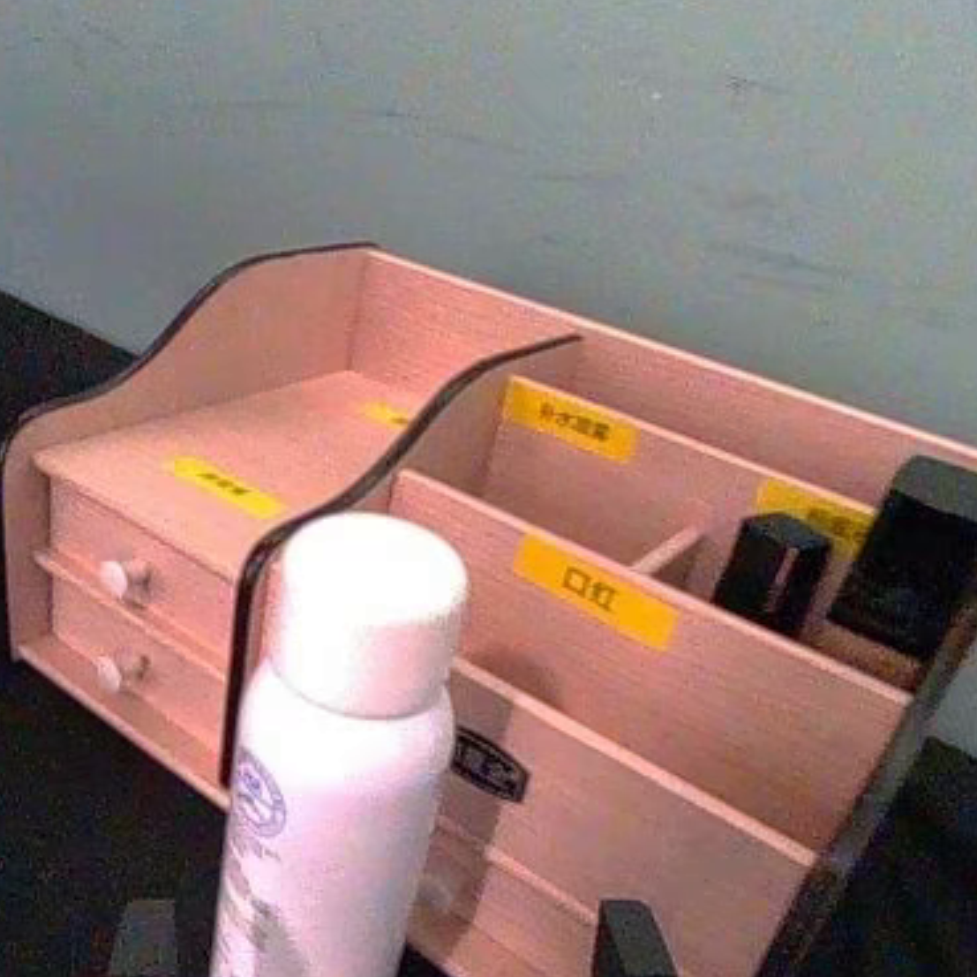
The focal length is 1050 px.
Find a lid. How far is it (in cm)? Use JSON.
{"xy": [364, 631], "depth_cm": 18.5}
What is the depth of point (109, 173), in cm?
67.1
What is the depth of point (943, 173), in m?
0.374
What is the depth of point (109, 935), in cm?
29.3
